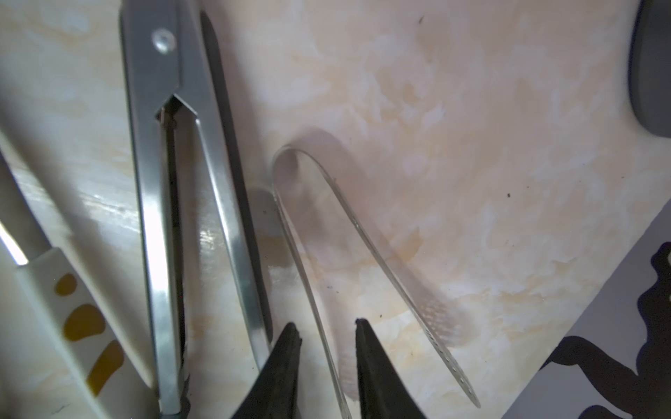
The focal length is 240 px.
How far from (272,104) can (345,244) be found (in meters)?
0.070

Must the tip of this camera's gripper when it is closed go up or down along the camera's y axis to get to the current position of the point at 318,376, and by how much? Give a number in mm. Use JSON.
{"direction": "down", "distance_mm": 52}

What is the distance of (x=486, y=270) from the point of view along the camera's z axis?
15.6 centimetres

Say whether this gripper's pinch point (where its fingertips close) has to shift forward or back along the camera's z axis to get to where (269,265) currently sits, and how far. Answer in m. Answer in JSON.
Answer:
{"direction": "forward", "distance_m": 0.018}

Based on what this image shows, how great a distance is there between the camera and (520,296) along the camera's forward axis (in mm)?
176

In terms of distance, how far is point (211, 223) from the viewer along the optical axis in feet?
0.329

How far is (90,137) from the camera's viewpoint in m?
0.081

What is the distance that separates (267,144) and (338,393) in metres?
0.158

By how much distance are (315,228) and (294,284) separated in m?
0.031

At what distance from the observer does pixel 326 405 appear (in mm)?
158

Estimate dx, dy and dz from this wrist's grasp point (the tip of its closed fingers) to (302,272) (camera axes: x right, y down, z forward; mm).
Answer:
(-13, -17, 25)

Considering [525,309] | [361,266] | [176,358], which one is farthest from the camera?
[525,309]

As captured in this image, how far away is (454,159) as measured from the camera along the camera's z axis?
0.401 ft

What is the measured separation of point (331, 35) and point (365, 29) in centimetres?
1.4

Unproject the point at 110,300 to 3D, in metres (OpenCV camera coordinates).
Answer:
(-0.092, 0.039, 0.100)

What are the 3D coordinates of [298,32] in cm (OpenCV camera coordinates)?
(-1.0, -5.8, 8.7)

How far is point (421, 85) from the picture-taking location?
10.5 centimetres

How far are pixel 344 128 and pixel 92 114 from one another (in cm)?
9.0

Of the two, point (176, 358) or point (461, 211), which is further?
point (461, 211)

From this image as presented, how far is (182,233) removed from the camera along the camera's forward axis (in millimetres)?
99

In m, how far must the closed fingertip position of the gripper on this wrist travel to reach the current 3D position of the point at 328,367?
0.070

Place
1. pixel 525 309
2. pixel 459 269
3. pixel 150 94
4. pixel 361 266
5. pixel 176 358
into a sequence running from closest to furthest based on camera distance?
pixel 150 94, pixel 176 358, pixel 361 266, pixel 459 269, pixel 525 309

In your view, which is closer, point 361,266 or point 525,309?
point 361,266

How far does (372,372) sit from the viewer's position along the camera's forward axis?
69 millimetres

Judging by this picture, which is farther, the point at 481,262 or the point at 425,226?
the point at 481,262

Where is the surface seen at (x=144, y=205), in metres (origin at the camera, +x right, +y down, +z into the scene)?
(-0.059, 0.001, 0.076)

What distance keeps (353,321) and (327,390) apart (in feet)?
0.175
